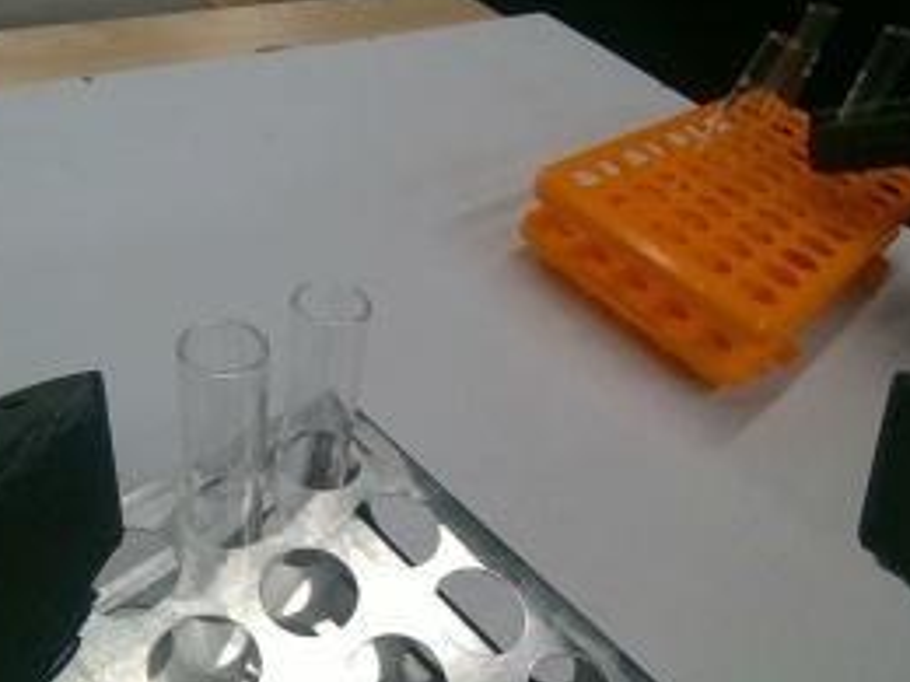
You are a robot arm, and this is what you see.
How far is the tube @ <222, 344> from me, looking through this camera? Answer in a sentence.
The distance between the lens and the tube @ <222, 344> is 12.7 centimetres.

What gripper opening do I need for the tube @ <222, 344>? Answer in a sentence.
The real-world width of the tube @ <222, 344> is close to 1.4 centimetres.

How far off is the silver perforated metal rack @ <351, 659> from whoever took this picture? Answer in a sentence.
The estimated depth of the silver perforated metal rack @ <351, 659> from the camera is 13.6 centimetres.

